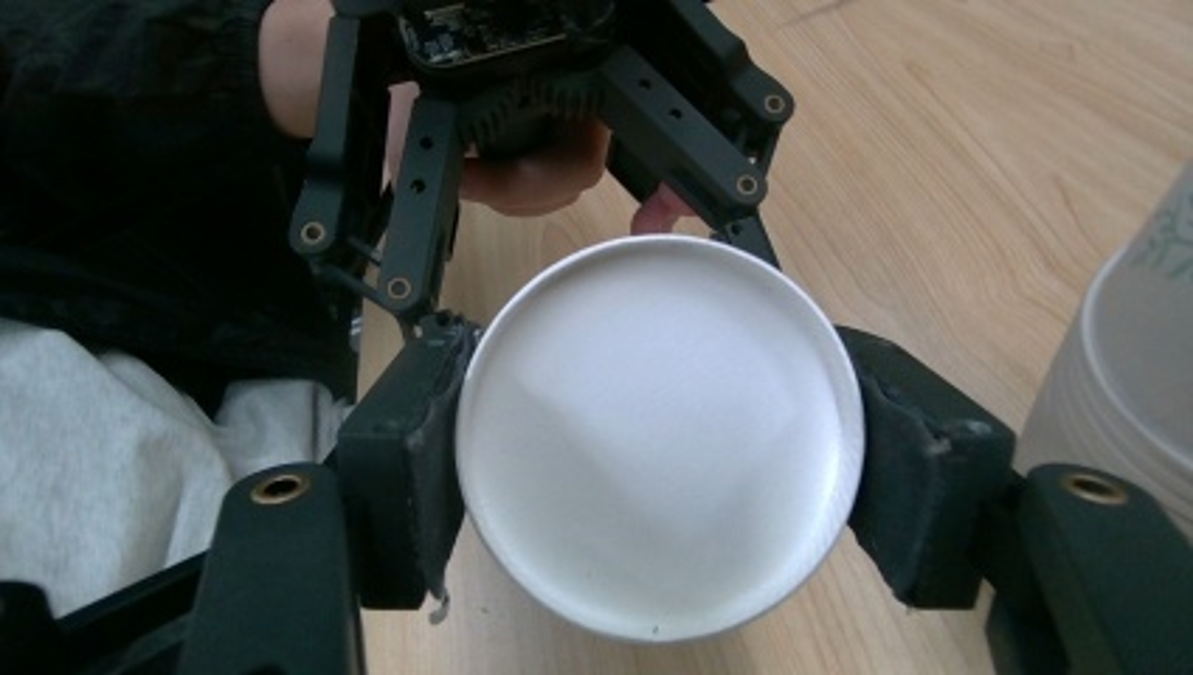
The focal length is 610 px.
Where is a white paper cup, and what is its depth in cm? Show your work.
Location: (659, 442)
Edge pixels: (457, 438), (862, 438)
Size in the image = 862 - 457 = 405 px
Real size ~ 5.2 cm
Distance from the camera = focal length * real size / size in the image = 610 * 5.2 / 405 = 7.8 cm
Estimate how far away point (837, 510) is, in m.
0.08
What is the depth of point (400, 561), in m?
0.07
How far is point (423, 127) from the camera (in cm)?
14.1
